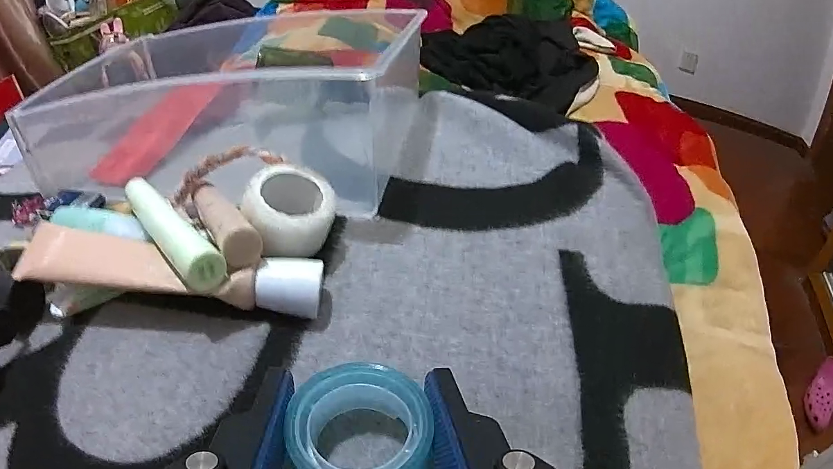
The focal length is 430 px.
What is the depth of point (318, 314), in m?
0.164
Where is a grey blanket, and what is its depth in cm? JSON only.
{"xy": [507, 261], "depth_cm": 17.7}
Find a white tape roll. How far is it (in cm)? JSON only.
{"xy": [284, 195], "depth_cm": 18.3}
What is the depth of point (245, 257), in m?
0.149
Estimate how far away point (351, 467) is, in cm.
11.9
